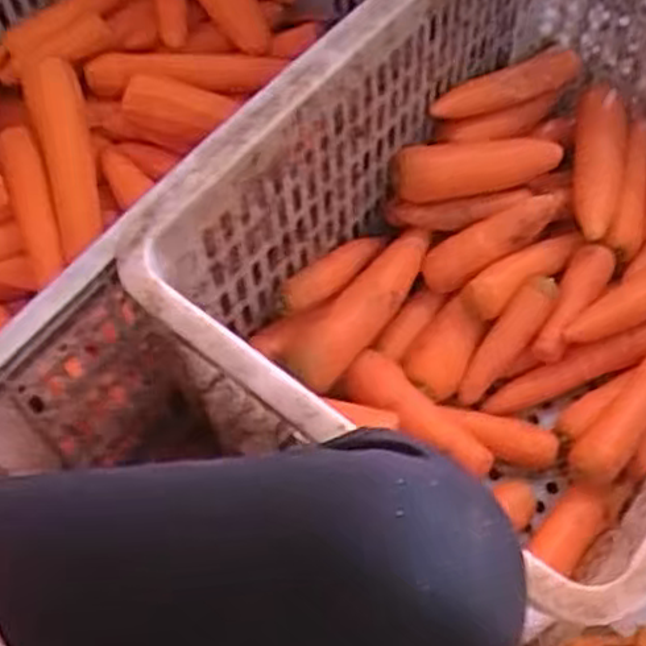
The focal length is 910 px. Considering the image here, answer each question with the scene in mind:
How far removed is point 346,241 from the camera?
76.0cm

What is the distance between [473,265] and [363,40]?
0.223 metres

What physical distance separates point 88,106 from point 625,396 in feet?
1.663

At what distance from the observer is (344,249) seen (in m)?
0.753

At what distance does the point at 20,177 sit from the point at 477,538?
0.570 meters

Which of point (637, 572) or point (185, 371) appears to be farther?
point (185, 371)

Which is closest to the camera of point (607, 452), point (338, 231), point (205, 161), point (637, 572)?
point (637, 572)

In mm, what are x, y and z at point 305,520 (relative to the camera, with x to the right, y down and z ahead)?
(-6, 68, 321)

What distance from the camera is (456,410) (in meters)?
0.725

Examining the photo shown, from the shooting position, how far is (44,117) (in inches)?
31.82

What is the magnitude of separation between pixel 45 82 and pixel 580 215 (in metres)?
0.464

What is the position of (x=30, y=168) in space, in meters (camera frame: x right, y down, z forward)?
(-0.233, -0.125, 0.768)

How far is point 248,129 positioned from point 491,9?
27.7 cm

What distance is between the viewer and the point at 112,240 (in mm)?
552

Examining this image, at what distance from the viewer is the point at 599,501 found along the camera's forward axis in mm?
693

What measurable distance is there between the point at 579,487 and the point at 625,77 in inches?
14.54

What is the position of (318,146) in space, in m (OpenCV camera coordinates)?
(-0.002, -0.124, 0.645)

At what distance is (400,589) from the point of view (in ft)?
0.981

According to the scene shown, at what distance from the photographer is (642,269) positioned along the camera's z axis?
737mm

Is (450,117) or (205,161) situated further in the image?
(450,117)

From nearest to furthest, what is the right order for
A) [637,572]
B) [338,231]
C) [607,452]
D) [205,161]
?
1. [637,572]
2. [205,161]
3. [607,452]
4. [338,231]

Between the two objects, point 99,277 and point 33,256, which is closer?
point 99,277

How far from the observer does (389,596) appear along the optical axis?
0.299 m
